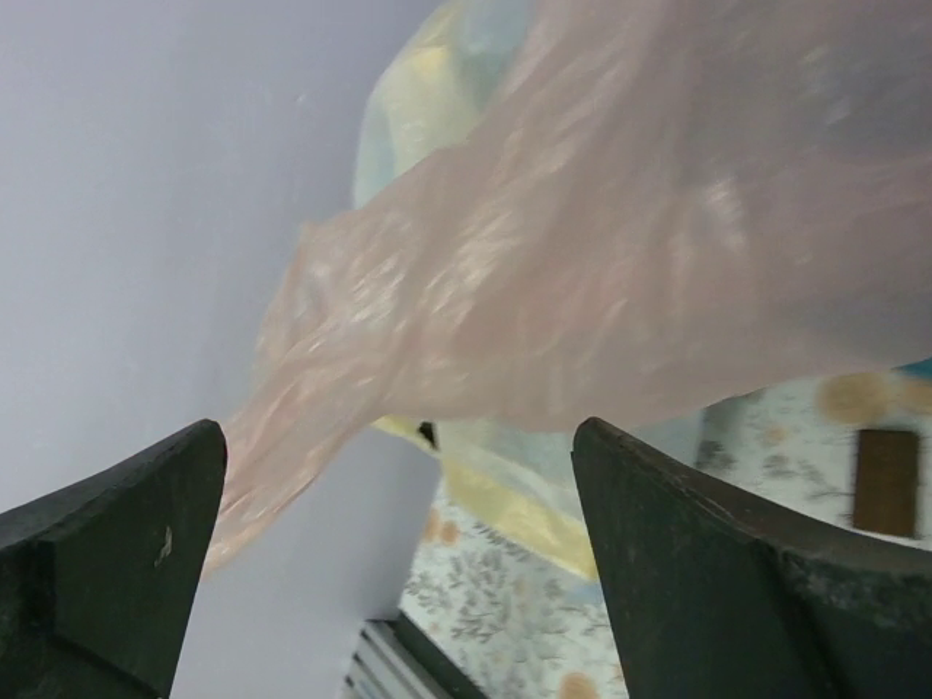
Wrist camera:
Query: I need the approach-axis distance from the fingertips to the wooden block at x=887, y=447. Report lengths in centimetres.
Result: Approx. 11.0 cm.
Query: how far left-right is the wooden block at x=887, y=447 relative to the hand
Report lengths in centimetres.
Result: Maybe 28.3 cm to the right.
